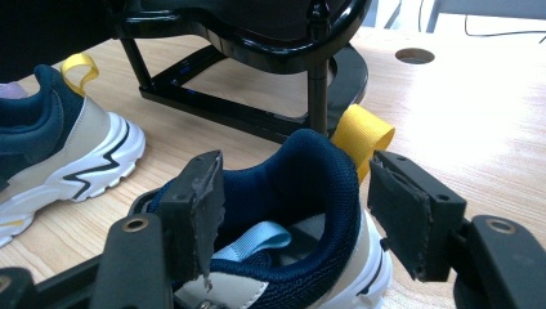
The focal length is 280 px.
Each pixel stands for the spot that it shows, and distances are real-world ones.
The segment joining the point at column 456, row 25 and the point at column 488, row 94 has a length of 175 cm.
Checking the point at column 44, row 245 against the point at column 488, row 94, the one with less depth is the point at column 44, row 245.
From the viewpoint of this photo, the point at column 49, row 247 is 22 cm away.
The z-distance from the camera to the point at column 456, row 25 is 165 cm.
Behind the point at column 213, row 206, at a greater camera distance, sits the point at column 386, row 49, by 32 cm.
